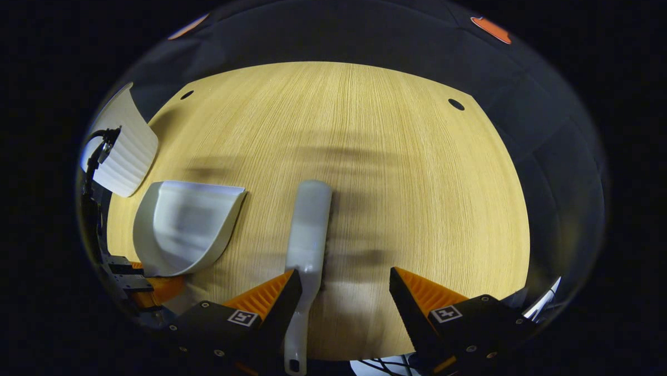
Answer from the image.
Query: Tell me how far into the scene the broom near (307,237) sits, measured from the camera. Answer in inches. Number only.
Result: 6.3
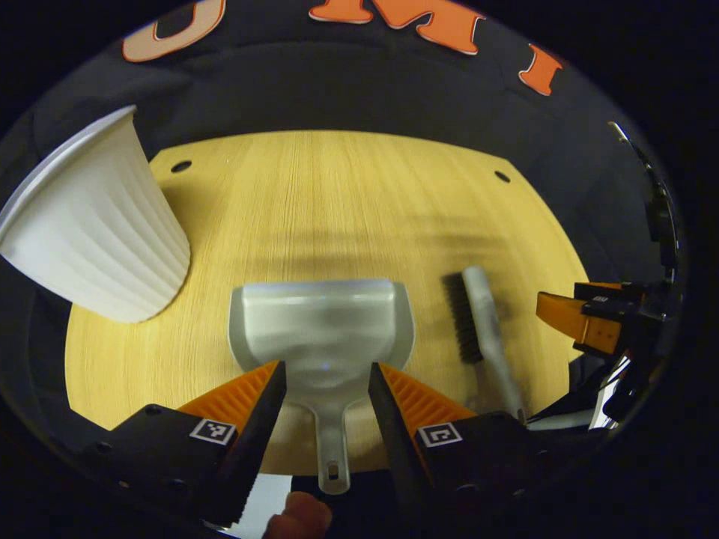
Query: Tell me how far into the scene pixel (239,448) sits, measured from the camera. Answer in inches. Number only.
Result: 2.2
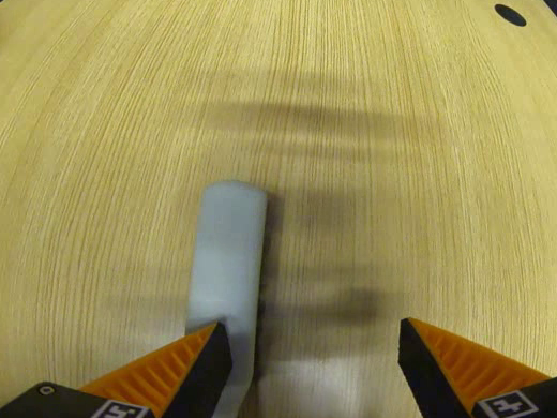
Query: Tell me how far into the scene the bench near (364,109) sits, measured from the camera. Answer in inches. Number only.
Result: 9.5
